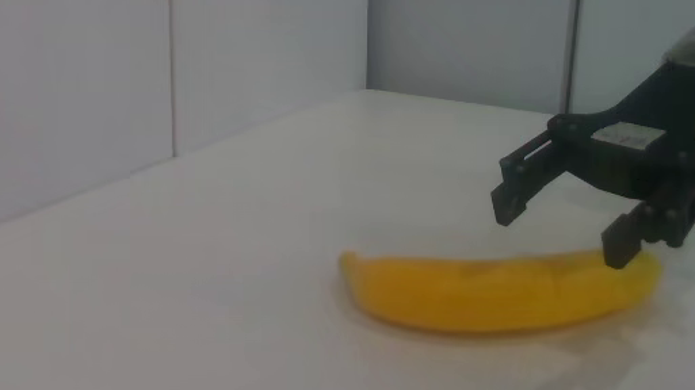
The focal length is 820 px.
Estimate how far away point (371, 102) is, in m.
0.944
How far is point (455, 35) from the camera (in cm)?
97.4
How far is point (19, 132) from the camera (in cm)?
57.4
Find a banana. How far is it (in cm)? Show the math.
Pixel: (480, 294)
Edges: (350, 294), (651, 292)
Apparent size = sqrt((651 - 350)^2 + (294 - 292)^2) = 301 px
Actual size ≈ 17.2 cm
Distance from the camera = focal length * actual size / apparent size = 820 * 17.2 / 301 = 46.9 cm
